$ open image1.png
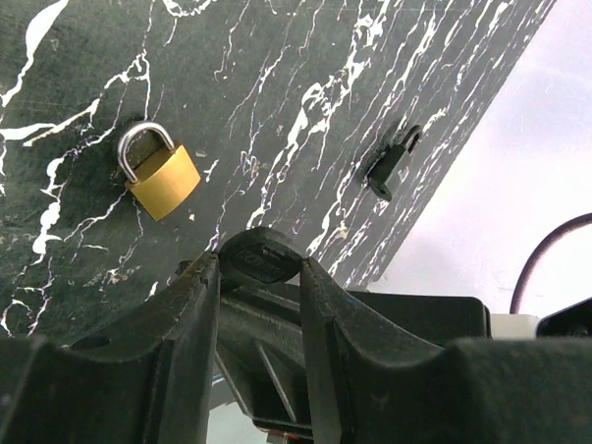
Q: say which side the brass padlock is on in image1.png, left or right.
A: Left.
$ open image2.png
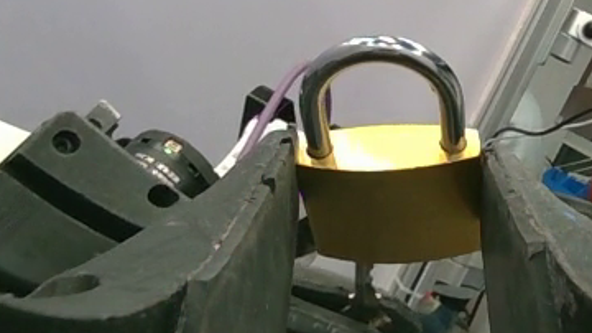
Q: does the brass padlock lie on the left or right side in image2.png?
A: Right.
